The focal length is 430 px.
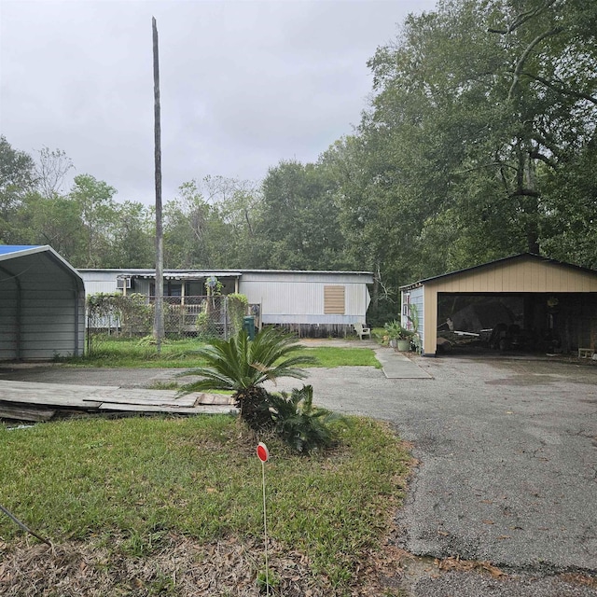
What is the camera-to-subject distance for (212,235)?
116ft

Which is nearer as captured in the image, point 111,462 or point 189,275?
point 111,462

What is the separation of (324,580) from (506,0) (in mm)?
17177

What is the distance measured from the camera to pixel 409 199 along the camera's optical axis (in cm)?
1450

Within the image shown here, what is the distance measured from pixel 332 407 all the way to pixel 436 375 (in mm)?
4031

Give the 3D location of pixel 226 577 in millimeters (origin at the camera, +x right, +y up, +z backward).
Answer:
(-375, -1450, -2248)

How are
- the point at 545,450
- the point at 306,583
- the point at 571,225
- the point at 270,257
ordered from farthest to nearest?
the point at 270,257, the point at 571,225, the point at 545,450, the point at 306,583

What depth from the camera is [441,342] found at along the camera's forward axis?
16469mm

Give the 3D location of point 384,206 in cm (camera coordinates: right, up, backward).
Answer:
(321, 342, -1611)

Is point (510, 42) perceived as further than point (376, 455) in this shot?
Yes

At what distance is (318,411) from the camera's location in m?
4.33

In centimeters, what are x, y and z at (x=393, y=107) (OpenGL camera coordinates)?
(513, 1034, -2347)

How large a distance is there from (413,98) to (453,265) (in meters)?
9.16

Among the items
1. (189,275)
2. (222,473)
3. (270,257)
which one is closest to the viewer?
(222,473)

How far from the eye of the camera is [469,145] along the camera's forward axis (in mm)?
12836

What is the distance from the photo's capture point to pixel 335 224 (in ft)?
100

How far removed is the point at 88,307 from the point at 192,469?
11.0 metres

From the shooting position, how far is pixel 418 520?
9.58 feet

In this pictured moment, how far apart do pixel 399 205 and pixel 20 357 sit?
40.1 feet

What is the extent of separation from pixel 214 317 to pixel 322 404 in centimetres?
953

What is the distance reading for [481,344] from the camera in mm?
17172

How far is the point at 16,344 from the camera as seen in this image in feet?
35.7

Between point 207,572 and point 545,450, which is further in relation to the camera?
point 545,450
